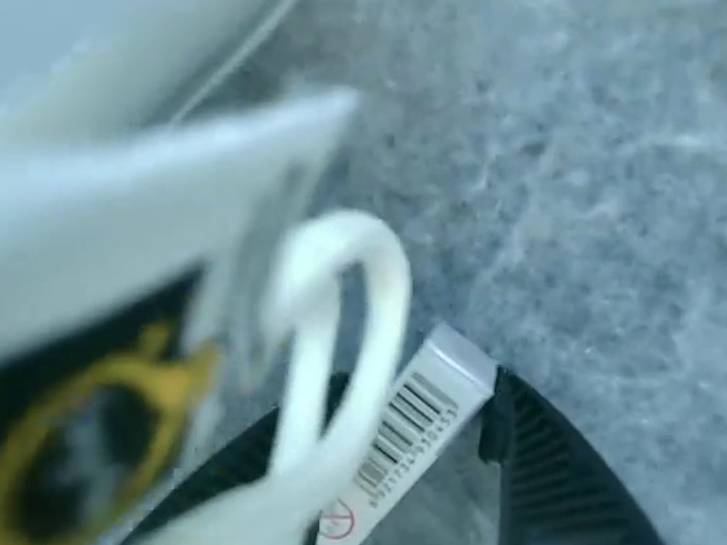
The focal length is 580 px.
(1) What distance is the barcode tag at (401, 443) from the camera at (centimetres)? Digits only.
Solution: 11.3
(2) From where this photo was taken, how far away is point (455, 485) (centimetres)? Digits only.
Solution: 12.0
(3) Range to point (536, 216) (centimetres)? Digits only.
Solution: 10.5
(4) Check whether the distance from the camera to point (413, 153) exceeds 30 centimeters. Reply YES or NO.
Solution: NO.
(5) What is the distance between point (416, 86) and the barcode tag at (401, 443), measured point to point (centimetres)? Digits only.
Solution: 6.8
(6) Between point (586, 470) and point (414, 460), which is nearer the lens?
Solution: point (586, 470)
